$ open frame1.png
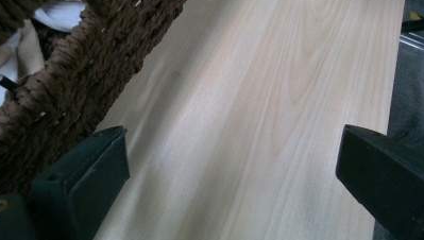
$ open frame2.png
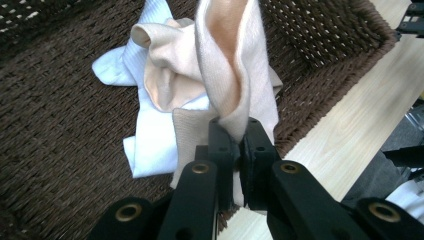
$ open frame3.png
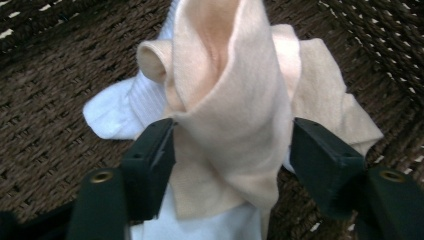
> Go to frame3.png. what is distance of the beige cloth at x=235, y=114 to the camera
Roughly 73mm from the viewpoint.
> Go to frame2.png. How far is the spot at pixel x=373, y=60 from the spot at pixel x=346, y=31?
I get 51mm.
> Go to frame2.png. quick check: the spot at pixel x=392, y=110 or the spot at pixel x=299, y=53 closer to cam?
the spot at pixel x=299, y=53
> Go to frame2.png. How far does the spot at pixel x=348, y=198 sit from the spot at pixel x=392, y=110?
Straight line: 172mm.
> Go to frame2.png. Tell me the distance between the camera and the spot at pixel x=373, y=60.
Looks like 199mm.
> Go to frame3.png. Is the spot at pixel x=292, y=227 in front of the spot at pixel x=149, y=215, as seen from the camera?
nope
